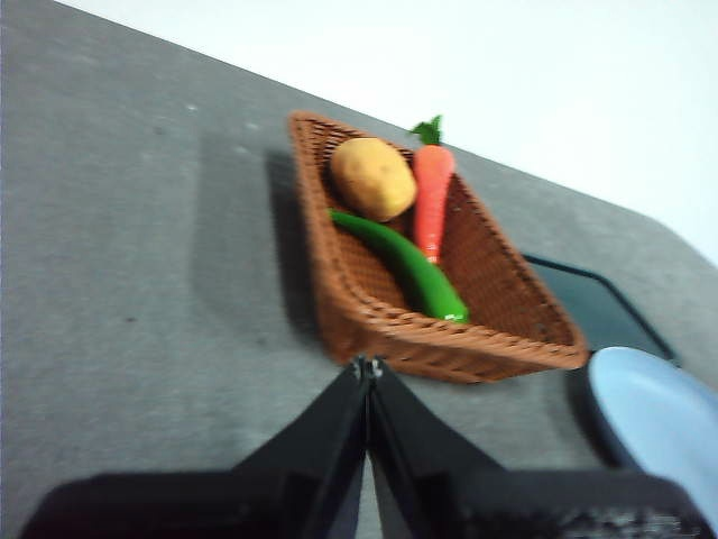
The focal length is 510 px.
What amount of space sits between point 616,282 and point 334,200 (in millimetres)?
419

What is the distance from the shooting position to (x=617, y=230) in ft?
2.93

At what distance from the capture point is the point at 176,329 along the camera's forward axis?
0.922ft

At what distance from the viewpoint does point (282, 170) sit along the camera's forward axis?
0.49m

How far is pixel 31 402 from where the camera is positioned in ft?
0.71

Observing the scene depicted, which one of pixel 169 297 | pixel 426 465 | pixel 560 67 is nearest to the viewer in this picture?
pixel 426 465

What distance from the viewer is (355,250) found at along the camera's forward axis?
415 mm

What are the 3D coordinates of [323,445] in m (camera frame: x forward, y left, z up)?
(0.086, 0.007, -0.030)

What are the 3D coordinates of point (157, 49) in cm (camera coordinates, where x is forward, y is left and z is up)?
(60.1, 24.6, 25.8)

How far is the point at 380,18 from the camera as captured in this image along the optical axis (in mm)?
700

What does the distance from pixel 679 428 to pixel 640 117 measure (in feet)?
2.21

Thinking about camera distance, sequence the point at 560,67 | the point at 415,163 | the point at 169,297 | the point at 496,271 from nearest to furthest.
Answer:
1. the point at 169,297
2. the point at 496,271
3. the point at 415,163
4. the point at 560,67

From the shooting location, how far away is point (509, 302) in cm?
39.5

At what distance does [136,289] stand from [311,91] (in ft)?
1.73

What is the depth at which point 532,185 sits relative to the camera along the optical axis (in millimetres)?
879

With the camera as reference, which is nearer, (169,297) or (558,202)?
(169,297)

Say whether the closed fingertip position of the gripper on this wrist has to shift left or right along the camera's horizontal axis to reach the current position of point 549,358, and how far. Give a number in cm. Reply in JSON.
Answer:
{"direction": "right", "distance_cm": 11.2}

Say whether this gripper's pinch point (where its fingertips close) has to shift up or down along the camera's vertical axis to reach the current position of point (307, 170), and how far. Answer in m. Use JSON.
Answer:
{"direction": "up", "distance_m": 0.101}

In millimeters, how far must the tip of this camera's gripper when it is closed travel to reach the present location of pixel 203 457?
136

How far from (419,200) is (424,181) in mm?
21

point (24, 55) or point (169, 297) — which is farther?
point (24, 55)

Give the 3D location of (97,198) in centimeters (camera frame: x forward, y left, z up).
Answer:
(33.8, 17.8, 4.7)

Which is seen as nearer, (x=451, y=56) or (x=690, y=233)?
(x=451, y=56)

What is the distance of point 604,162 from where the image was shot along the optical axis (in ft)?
3.19

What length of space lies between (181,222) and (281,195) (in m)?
0.11

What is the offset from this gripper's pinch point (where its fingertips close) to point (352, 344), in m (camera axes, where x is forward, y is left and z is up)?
(0.158, 0.008, -0.015)

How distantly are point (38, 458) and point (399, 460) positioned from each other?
18.3 cm
